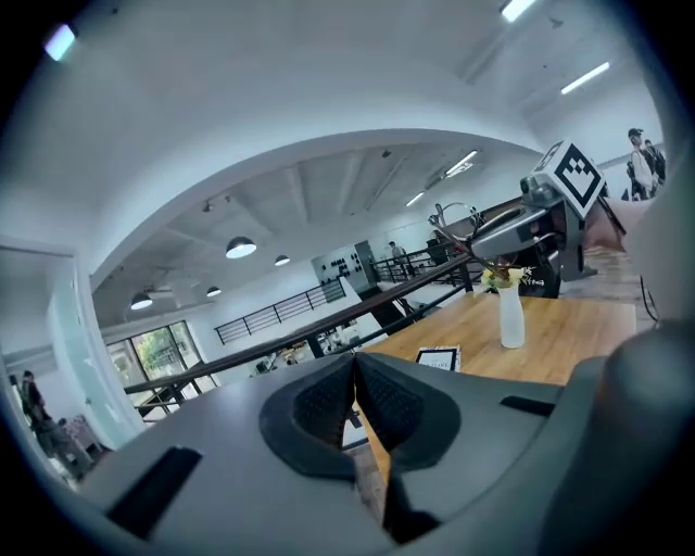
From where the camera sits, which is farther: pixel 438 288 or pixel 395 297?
pixel 438 288

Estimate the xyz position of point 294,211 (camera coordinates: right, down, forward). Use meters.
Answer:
(-1.922, -2.237, 5.307)

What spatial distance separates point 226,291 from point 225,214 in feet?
14.262

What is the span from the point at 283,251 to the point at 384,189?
16.298ft

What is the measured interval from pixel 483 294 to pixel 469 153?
564.8 centimetres

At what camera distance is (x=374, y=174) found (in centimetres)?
474.0

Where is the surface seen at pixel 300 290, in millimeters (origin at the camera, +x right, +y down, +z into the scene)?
(-2364, 703, 7532)

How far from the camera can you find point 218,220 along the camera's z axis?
365.0 centimetres

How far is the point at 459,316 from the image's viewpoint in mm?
880

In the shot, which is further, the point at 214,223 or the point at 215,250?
the point at 215,250

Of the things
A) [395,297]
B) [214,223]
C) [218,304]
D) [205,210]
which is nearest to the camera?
[395,297]

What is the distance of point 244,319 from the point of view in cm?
686.6

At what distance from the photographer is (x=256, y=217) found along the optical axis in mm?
4566

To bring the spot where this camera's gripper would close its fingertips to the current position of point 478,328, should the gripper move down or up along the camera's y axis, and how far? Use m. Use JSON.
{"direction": "down", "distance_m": 0.220}

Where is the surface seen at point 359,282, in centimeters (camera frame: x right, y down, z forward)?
(48.3, 36.4, 817.3)

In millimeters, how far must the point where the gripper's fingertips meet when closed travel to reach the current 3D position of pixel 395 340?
899

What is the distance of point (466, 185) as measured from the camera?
5.566 metres

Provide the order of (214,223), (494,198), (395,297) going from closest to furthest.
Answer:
(395,297)
(214,223)
(494,198)

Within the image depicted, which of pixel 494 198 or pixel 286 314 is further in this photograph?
pixel 286 314

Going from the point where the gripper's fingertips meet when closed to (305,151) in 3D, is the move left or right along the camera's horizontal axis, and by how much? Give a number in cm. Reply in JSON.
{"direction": "left", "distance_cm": 37.4}

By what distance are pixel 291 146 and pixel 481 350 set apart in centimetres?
171.2

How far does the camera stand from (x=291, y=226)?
645.1 centimetres

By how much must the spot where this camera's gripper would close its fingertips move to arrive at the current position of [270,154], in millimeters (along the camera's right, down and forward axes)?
(-613, -977, 902)

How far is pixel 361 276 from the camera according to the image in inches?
321.84

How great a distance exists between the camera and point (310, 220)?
6662 mm

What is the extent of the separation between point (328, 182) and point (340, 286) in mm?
4789

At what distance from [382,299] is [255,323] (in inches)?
310.80
